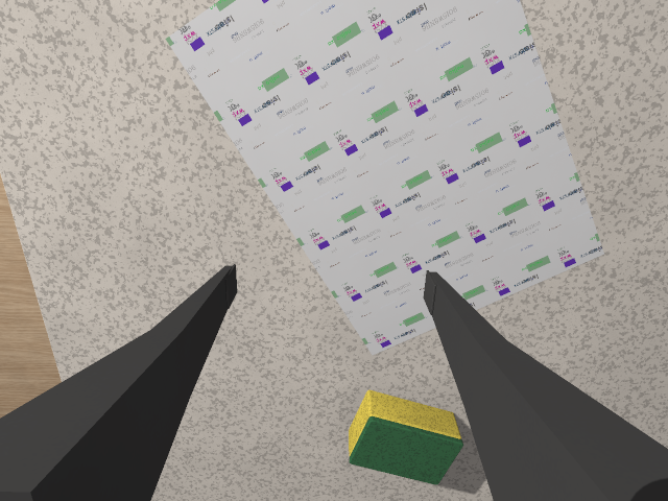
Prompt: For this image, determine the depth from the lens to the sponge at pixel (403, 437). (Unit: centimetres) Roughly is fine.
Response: 37 centimetres.

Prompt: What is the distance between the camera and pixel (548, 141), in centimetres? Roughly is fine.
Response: 30 centimetres.

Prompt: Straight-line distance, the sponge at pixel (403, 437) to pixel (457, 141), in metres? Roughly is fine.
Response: 0.26 metres.

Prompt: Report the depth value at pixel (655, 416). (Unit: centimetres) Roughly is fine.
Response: 40 centimetres.

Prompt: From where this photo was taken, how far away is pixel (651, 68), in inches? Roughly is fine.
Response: 11 inches.

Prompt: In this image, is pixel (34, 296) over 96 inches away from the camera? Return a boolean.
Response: False

